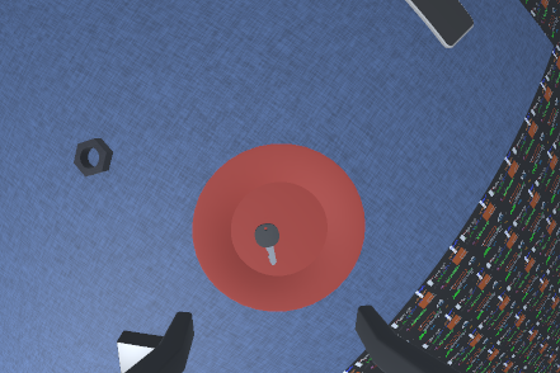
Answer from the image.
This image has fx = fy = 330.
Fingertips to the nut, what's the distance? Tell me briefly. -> 12.2 inches in a straight line.
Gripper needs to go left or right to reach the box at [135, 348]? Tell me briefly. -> Left!
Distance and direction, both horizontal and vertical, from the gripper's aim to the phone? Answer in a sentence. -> Shift 8.8 inches to the right and 10.1 inches up.
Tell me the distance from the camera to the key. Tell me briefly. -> Approximately 14.3 inches.
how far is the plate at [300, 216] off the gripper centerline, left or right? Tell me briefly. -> 1.8 inches to the right.
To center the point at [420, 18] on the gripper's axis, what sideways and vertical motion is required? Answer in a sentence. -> Slide 8.0 inches to the right and 9.5 inches up.
